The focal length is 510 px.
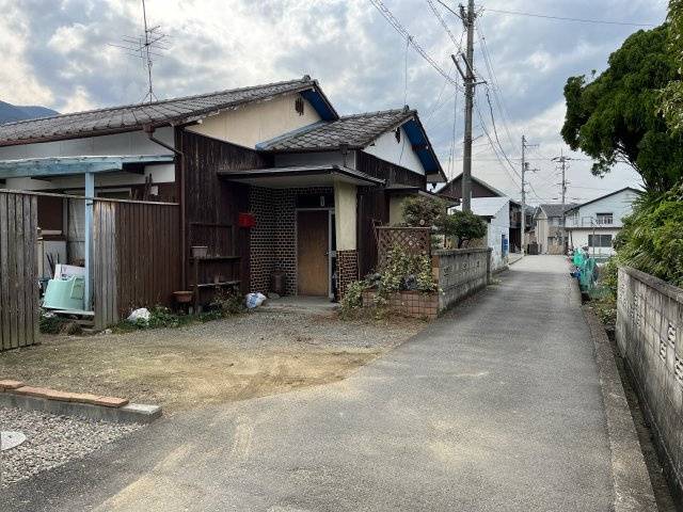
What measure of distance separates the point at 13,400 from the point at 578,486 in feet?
15.5

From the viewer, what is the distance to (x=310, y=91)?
13.8 m

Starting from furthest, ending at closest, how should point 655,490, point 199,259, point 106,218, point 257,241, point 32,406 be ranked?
point 257,241 > point 199,259 > point 106,218 > point 32,406 > point 655,490

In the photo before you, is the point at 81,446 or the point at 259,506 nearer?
the point at 259,506

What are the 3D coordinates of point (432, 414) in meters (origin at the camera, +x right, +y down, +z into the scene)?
(0.81, 1.40, 4.51)

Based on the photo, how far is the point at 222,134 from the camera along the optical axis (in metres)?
10.8

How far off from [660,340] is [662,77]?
31.1ft

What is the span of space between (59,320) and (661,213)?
9.44m

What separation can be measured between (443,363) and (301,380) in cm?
189

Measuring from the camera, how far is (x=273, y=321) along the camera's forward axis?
9.55 meters

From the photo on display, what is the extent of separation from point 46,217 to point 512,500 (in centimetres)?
1194

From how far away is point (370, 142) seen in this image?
38.9 feet

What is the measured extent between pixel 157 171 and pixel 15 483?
7.52 metres

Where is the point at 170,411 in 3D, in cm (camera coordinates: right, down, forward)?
(-154, 140, 459)

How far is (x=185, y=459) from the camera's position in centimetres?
359

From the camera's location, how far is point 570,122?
1434 centimetres

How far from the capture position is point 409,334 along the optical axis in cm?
835

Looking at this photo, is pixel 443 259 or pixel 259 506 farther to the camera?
pixel 443 259

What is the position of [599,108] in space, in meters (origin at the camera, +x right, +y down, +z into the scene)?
(6.41, -3.67, 12.68)

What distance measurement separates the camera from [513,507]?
299cm

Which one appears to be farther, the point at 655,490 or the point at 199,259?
the point at 199,259

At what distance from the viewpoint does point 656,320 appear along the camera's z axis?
15.0ft

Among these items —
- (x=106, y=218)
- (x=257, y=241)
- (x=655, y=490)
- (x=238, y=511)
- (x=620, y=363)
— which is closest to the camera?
(x=238, y=511)
